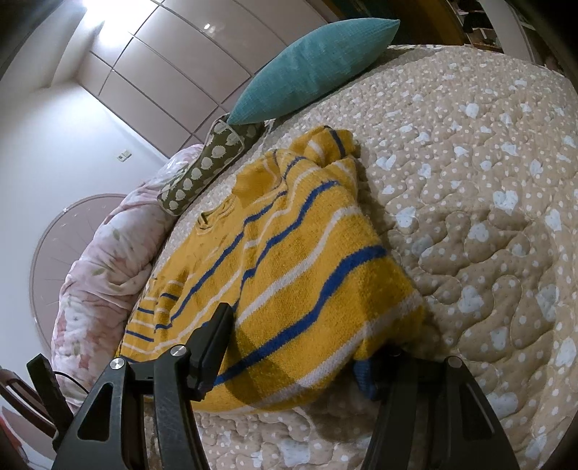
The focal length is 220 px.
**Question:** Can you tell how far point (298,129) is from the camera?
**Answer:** ~35.0 centimetres

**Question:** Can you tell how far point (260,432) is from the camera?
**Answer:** ~9.6 centimetres

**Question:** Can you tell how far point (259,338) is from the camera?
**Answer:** ~9.1 centimetres

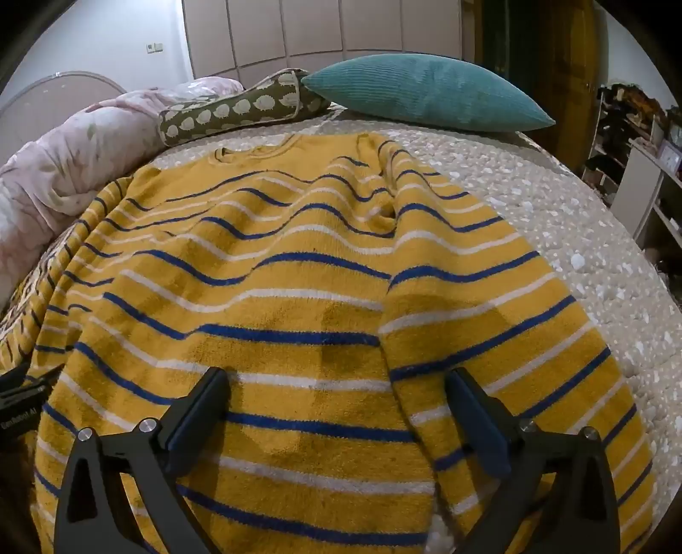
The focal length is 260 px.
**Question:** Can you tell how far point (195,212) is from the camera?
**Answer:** ~21.3 centimetres

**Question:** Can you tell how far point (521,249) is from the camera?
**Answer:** ~14.4 centimetres

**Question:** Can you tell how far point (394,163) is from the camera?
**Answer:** ~18.4 centimetres

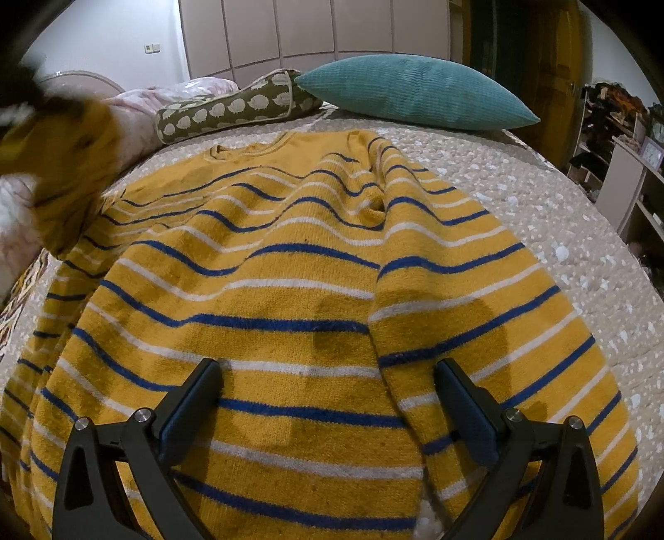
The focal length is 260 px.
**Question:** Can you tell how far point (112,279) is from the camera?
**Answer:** ~12.0 centimetres

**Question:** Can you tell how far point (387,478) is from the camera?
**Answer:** ~7.2 centimetres

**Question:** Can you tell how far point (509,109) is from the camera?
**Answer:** ~25.8 centimetres

